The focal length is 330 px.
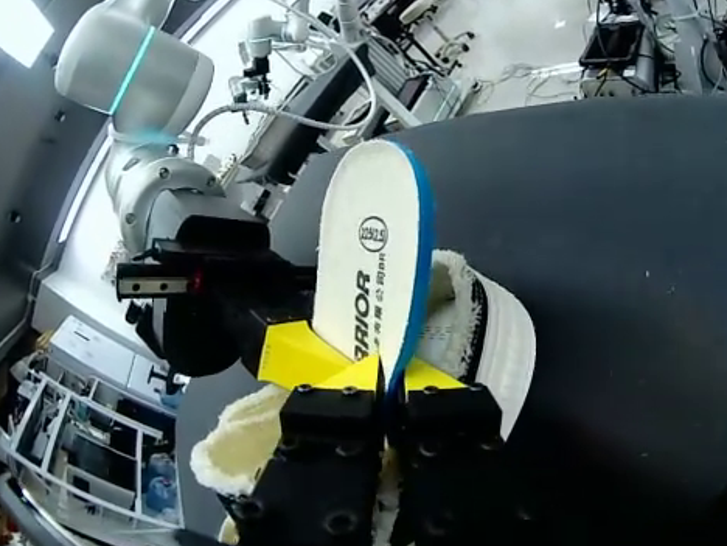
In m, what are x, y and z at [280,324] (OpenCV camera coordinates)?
(-0.034, 0.021, 0.130)

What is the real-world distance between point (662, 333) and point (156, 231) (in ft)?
0.939

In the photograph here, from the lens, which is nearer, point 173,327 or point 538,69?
point 173,327

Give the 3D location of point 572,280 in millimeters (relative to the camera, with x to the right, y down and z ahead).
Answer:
(100, 6, 136)

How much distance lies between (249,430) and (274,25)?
1430 millimetres

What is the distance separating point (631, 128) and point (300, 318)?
8.22 inches

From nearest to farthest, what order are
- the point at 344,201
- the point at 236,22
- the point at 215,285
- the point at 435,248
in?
the point at 344,201 < the point at 215,285 < the point at 435,248 < the point at 236,22

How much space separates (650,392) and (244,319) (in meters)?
0.172

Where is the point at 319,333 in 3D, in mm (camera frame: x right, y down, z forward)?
(-18, 24, 129)

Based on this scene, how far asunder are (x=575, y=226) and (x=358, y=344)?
12.6 centimetres

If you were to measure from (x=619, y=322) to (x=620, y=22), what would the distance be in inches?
45.25

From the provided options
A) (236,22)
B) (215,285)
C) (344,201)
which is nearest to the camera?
(344,201)

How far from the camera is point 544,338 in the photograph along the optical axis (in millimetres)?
137

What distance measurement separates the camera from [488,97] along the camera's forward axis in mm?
1588

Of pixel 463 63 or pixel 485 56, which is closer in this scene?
pixel 485 56

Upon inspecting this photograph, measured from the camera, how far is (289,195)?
604 millimetres

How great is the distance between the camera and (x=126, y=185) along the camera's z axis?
0.701 feet

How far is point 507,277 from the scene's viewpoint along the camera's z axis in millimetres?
168

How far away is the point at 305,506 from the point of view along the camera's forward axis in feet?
0.178

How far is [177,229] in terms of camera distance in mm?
165

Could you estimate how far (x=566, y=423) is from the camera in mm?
110

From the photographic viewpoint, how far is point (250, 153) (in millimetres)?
1107

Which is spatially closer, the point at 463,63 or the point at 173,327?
the point at 173,327
